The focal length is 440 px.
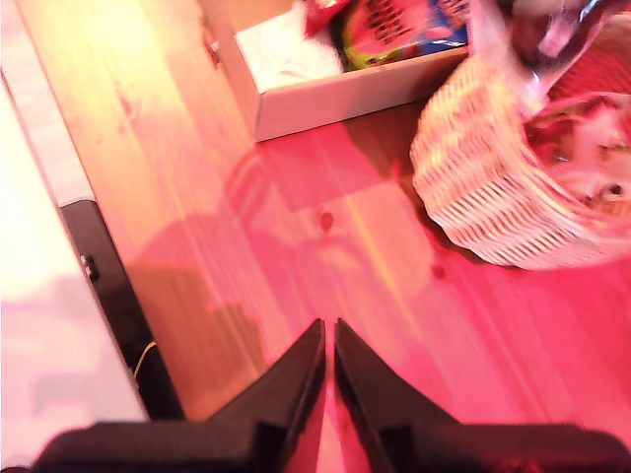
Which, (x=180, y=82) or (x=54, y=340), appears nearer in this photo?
(x=54, y=340)

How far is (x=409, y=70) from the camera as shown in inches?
13.58

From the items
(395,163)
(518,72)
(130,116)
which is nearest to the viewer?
(518,72)

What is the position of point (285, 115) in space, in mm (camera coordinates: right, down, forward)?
(-27, -91, 331)

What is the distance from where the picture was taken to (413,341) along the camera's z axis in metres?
0.348

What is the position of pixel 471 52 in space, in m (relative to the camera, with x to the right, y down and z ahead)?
(0.104, -0.129, 0.311)

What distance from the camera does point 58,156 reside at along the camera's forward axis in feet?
1.048

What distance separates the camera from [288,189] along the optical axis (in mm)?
355

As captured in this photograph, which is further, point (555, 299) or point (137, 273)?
point (555, 299)

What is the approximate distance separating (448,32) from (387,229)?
16.1 cm

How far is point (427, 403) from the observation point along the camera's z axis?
0.085 meters

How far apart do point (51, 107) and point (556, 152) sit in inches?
15.00

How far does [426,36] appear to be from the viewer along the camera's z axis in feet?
1.167

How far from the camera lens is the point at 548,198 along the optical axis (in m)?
0.260

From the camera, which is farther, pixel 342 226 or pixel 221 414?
pixel 342 226

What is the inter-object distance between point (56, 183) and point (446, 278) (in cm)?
30.1

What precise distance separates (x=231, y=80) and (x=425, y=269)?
220mm

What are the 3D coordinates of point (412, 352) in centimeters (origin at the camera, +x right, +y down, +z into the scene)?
(7.0, 8.8, 34.6)

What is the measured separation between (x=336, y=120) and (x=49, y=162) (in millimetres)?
217

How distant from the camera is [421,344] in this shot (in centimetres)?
34.9

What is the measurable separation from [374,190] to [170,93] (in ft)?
0.589

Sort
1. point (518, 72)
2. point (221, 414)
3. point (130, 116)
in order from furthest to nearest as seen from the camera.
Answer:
point (130, 116) → point (518, 72) → point (221, 414)

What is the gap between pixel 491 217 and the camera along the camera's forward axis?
0.300 metres
